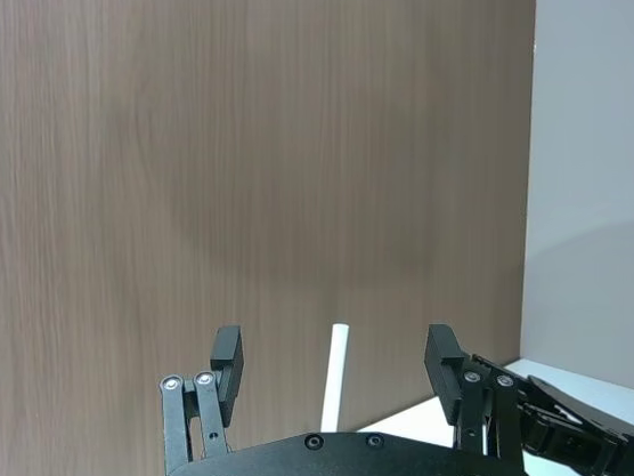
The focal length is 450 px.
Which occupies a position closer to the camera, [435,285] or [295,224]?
[295,224]

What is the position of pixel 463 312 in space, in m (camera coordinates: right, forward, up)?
(0.225, 0.684, -0.114)

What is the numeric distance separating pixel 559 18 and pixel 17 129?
0.741 m

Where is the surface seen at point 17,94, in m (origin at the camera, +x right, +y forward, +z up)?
(-0.207, 0.310, 0.100)

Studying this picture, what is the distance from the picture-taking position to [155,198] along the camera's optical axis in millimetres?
377

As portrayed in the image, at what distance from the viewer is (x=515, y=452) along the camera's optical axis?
5.26 inches

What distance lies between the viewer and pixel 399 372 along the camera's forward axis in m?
0.600

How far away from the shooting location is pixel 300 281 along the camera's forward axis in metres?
0.480

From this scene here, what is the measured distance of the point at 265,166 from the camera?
44.0cm

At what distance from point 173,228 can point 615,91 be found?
642 mm

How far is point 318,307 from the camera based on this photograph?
0.499m

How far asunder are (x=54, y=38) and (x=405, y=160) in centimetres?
38.6

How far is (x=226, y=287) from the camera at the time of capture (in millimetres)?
425

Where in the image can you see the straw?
(336, 376)

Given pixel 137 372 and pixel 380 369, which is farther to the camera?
pixel 380 369

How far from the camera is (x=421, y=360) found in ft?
2.063

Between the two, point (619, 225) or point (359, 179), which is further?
point (619, 225)

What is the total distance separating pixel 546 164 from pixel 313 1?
481 mm
